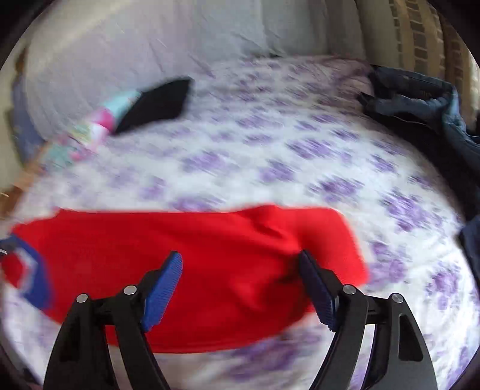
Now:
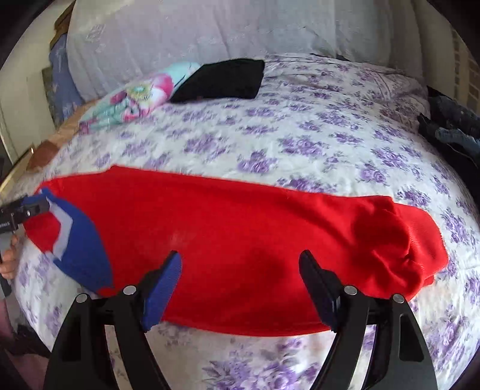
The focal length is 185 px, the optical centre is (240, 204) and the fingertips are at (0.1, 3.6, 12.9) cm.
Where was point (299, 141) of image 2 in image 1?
[203, 156]
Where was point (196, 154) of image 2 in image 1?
[117, 188]
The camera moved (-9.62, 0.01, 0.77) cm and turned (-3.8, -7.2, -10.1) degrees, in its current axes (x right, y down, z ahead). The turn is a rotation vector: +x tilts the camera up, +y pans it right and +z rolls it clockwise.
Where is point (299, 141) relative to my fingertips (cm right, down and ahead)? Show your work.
Same point in image 1: (203, 156)
Lens distortion: too large to triangulate
Depth by eye ≈ 26.3 cm
Right of the camera ≈ 9.0 cm
Down from the camera ≈ -9.7 cm
Offset = (right, down, depth) - fingertips = (9.0, -9.7, 26.3) - (0.1, 3.6, 12.9) = (8.9, -13.3, 13.4) cm
If I closed now, would that point be between the fingertips? no
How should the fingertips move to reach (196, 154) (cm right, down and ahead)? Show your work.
Same point in image 1: (117, 188)
Lens distortion: too large to triangulate
Depth by eye ≈ 26.5 cm
Right of the camera ≈ -6.6 cm
Down from the camera ≈ -7.5 cm
Offset = (right, down, depth) - fingertips = (-6.6, -7.5, 26.5) - (0.1, 3.6, 12.9) = (-6.7, -11.1, 13.6) cm
If I closed now, would that point be between the fingertips? no
